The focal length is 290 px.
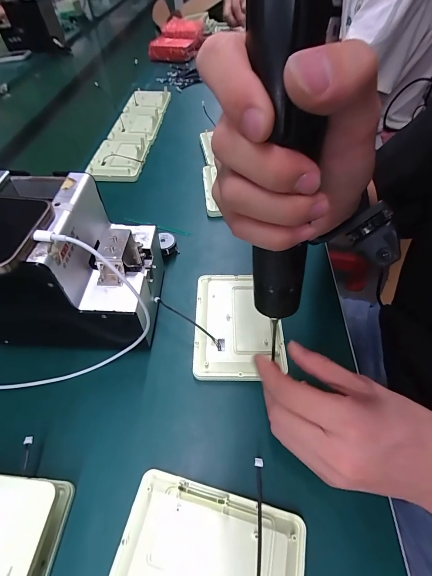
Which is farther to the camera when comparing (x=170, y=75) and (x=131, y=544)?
(x=170, y=75)

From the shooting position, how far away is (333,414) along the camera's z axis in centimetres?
19.5

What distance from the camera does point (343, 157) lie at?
15.0 centimetres

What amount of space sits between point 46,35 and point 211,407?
1.397m

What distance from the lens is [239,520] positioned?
0.744 feet

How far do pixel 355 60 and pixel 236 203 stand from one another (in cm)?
7.3

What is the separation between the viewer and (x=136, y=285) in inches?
11.73

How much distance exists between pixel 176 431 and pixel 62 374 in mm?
135

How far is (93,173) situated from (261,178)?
1.607 ft

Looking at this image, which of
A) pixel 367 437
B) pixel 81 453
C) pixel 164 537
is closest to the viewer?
pixel 367 437

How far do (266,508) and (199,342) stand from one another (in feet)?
0.509

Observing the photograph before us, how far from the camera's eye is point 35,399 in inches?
11.62

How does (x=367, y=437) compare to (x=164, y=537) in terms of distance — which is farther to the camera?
(x=164, y=537)

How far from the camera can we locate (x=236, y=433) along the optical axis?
0.928 feet

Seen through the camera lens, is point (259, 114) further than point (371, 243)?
No

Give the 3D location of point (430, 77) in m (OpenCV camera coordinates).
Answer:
(0.534, -0.526, 0.722)

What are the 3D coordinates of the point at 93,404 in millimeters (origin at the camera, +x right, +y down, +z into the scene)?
(-124, 118, 296)

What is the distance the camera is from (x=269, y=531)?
8.77 inches

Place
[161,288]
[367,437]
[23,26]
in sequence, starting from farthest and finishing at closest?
[23,26], [161,288], [367,437]

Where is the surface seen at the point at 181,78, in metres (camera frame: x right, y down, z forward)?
(-0.099, -0.603, 0.822)

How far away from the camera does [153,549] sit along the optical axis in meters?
0.217

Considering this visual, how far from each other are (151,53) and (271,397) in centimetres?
113.4

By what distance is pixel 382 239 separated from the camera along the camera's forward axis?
22.0cm
